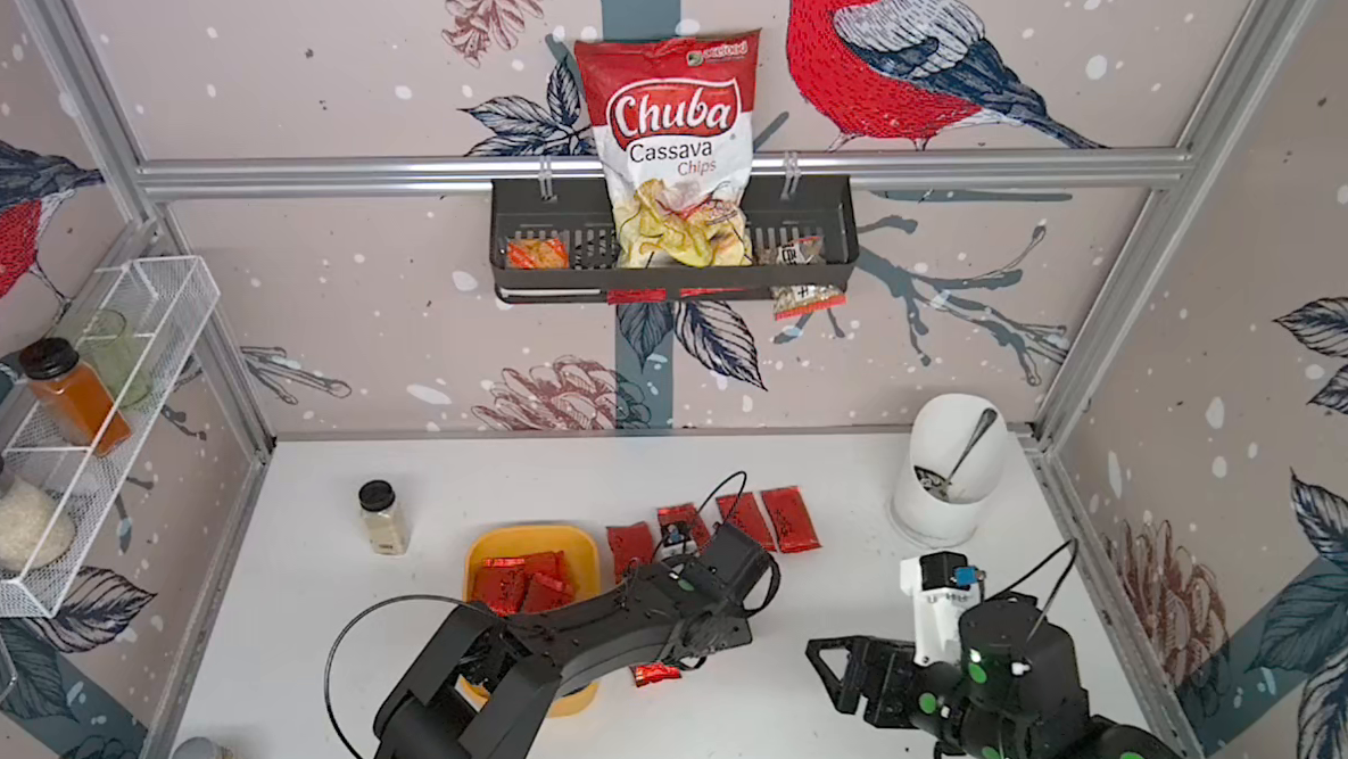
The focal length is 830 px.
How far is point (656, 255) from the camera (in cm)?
87.9
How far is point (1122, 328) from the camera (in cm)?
109.3
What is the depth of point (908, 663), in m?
0.655
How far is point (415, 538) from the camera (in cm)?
111.3
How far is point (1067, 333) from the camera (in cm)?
117.7
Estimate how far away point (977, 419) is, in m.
1.033
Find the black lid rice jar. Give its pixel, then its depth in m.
(25, 531), 0.662 m
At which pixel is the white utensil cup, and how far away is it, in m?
(953, 463), 1.054 m
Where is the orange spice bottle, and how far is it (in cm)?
(77, 405), 74.6 cm
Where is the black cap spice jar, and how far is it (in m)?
(386, 524), 1.044 m
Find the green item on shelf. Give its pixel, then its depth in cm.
(114, 354), 76.8 cm
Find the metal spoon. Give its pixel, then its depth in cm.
(939, 486), 110.2 cm
